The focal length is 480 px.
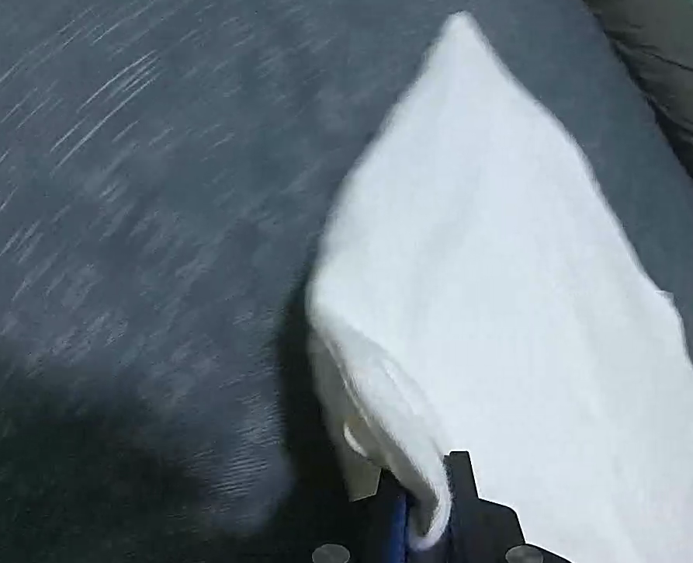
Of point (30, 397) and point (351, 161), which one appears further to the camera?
point (351, 161)

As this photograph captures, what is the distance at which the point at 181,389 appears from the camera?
132 mm

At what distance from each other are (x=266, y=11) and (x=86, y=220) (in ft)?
0.44

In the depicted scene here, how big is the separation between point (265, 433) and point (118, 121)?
11.5 cm

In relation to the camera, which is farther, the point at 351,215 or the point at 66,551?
the point at 351,215

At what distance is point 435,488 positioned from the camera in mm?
95

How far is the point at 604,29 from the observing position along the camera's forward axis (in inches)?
24.18

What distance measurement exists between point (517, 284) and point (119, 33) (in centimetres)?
21.2

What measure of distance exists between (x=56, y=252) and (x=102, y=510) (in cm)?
7.3

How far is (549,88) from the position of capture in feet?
1.21

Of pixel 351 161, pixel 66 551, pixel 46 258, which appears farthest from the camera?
pixel 351 161

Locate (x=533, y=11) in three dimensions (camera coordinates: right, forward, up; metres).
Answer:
(0.179, 0.411, 0.287)

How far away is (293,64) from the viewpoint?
20.0 cm

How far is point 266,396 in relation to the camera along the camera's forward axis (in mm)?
147

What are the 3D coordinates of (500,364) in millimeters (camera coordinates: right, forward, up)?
(67, 199, -36)

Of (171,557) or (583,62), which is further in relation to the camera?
(583,62)

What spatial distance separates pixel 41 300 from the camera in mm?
116

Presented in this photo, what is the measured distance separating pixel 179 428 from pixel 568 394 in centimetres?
19.1

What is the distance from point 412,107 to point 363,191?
0.226 ft

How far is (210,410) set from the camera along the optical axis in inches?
5.30

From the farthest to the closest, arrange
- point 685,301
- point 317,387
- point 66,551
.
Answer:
point 685,301, point 317,387, point 66,551

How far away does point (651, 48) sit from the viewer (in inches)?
23.82

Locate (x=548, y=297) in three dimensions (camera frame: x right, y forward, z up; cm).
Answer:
(10.7, 23.8, -0.7)
